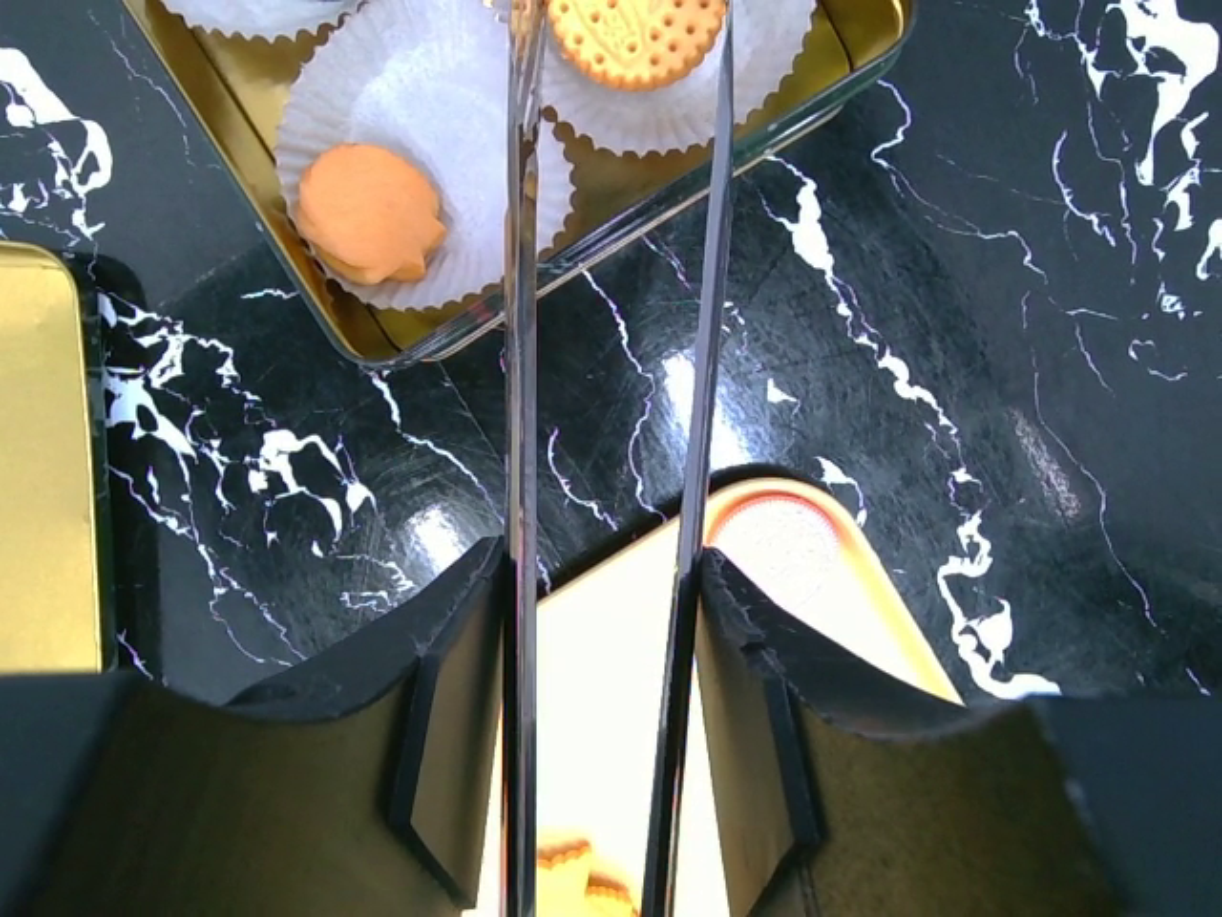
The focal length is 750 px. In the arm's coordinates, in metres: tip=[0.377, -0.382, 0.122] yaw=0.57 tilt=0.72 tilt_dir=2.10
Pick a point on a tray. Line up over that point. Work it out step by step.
Tray: pixel (235, 81)
Going straight down, the gripper lands at: (596, 476)
Error right in the picture ≈ -0.111 m
Error up in the picture ≈ 0.123 m
Picture right, in the arm's axes = (cos(yaw), sin(yaw)) = (cos(0.57), sin(0.57)) = (0.842, 0.540)
Picture up, in the arm's axes = (-sin(yaw), cos(yaw)) = (-0.540, 0.842)
Move = error right × picture right + error up × picture up = -0.111 × (0.842, 0.540) + 0.123 × (-0.540, 0.842) = (-0.160, 0.044) m
Goal = tip + move = (0.377, -0.382) + (-0.160, 0.044) = (0.217, -0.338) m
Length of the move = √((-0.160)² + 0.044²) = 0.166 m
Lined up before the move (within 0.02 m)? 0.166 ≥ 0.02, so no
